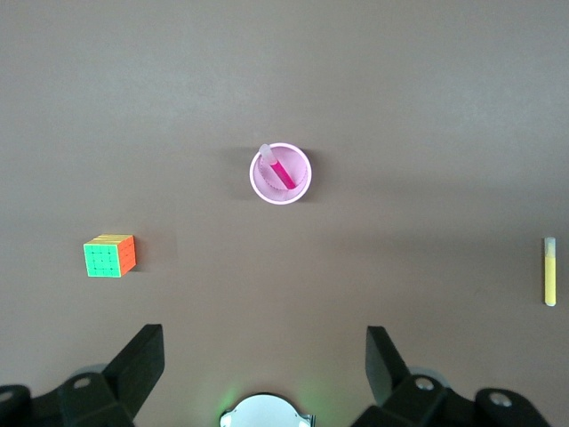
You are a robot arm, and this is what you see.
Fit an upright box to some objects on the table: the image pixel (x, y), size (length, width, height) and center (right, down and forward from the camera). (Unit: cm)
rubik's cube: [107, 255]; [6.8, 6.8, 5.7]; [-31.0, 7.2, 62.2] cm

